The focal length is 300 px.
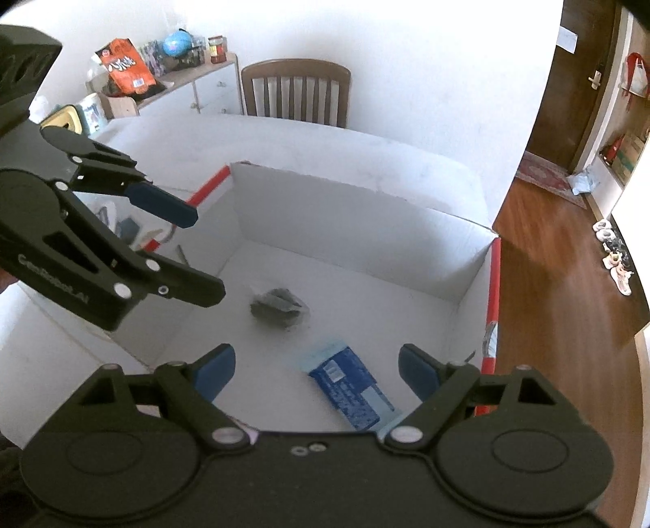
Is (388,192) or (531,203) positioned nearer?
(388,192)

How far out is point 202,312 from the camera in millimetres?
286

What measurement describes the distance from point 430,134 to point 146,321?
110.0 centimetres

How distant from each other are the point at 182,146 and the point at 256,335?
517mm

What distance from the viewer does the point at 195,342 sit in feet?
0.880

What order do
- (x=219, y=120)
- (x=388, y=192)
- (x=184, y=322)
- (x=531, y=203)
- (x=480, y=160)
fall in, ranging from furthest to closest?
1. (x=531, y=203)
2. (x=480, y=160)
3. (x=219, y=120)
4. (x=388, y=192)
5. (x=184, y=322)

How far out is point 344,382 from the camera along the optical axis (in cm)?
23.5

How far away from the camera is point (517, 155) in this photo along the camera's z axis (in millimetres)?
842

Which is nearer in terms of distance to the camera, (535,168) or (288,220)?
(288,220)

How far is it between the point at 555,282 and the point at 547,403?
145.4 cm

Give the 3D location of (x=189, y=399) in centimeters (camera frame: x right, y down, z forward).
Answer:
(-3.3, 3.1, 6.9)

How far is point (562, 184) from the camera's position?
161.9 centimetres

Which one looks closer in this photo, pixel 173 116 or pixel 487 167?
pixel 173 116

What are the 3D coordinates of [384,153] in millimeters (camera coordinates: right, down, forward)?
(106, -205, 451)

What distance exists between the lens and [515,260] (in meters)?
1.191

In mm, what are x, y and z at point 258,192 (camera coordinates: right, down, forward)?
(-59, -87, 288)

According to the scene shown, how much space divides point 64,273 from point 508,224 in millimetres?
1680

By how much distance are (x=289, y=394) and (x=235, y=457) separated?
19.5cm

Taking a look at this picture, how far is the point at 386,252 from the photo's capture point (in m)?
0.269

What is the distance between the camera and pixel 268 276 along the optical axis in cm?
30.9

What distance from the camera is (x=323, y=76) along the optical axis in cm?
85.4

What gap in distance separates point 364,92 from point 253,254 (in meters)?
0.959

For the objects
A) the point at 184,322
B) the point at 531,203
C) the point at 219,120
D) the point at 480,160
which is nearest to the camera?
the point at 184,322
